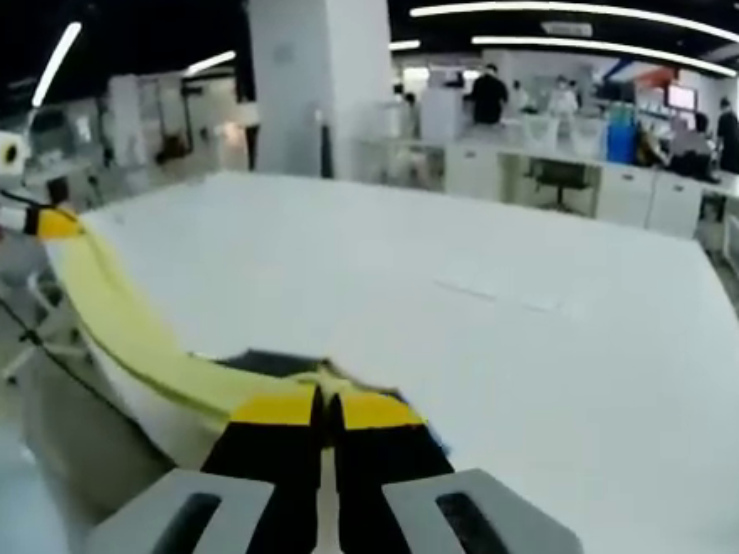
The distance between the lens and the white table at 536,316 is 600 mm.
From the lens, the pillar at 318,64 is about 2679 mm away.
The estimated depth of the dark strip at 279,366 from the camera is 518 mm.
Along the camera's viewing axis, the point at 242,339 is 573 mm out.
